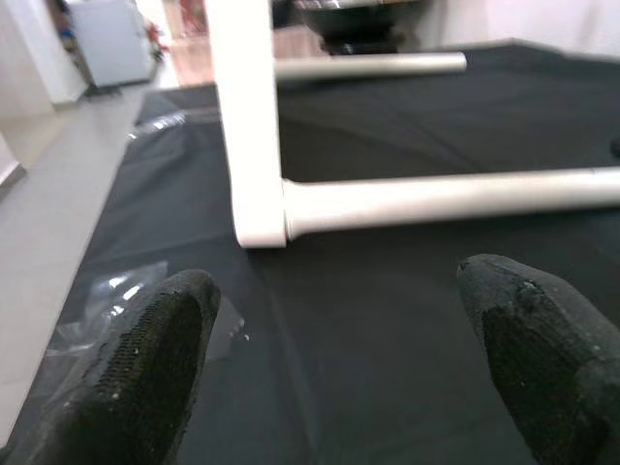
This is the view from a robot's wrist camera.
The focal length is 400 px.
<question>How far does the spot at (501,292) lie from the point of view of this shot?
a: 8 cm
b: 5 cm</question>
<answer>a</answer>
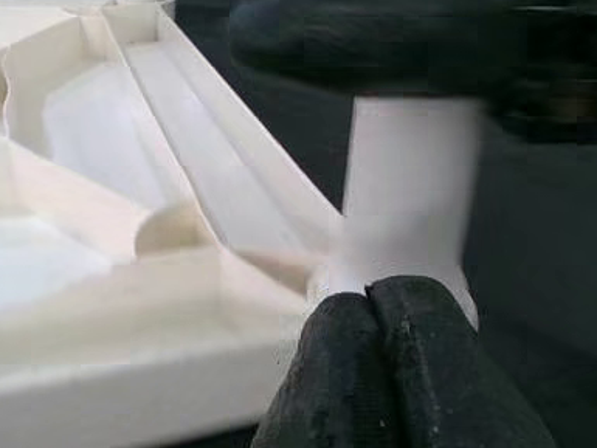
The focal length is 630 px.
<question>How far does the spot at (596,120) lie from the point of view of this shot?
a: 14 cm
b: 9 cm</question>
<answer>a</answer>
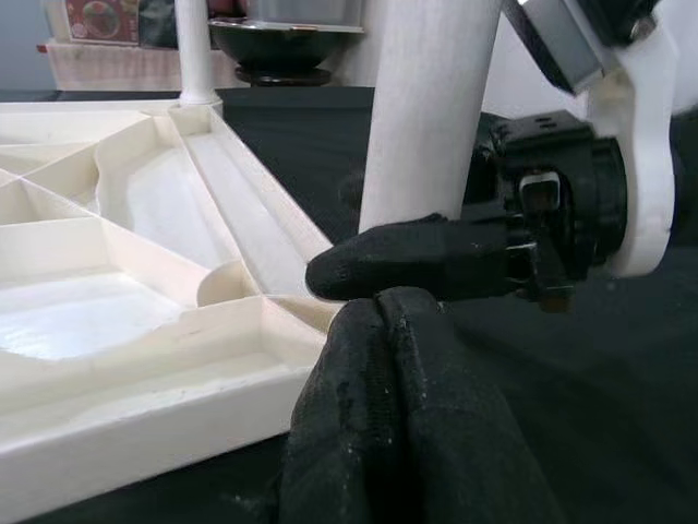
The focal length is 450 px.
<question>How far does the spot at (185,91) lie from the point of view of this shot?
a: 47 cm
b: 32 cm</question>
<answer>a</answer>
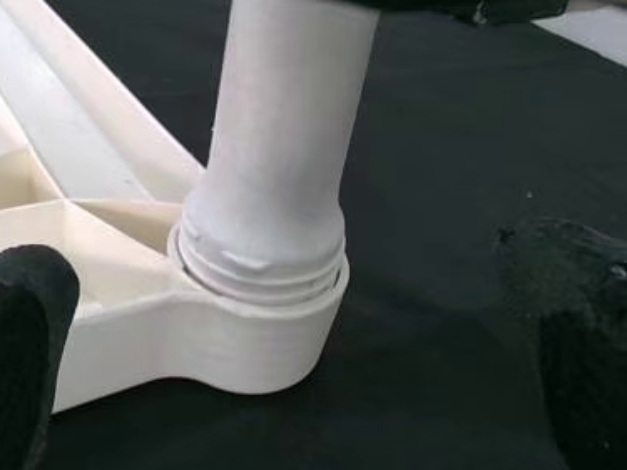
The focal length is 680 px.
<question>How far does the spot at (81,99) lie from the point of view of this shot?
a: 49 cm
b: 78 cm
c: 124 cm
d: 31 cm</question>
<answer>d</answer>
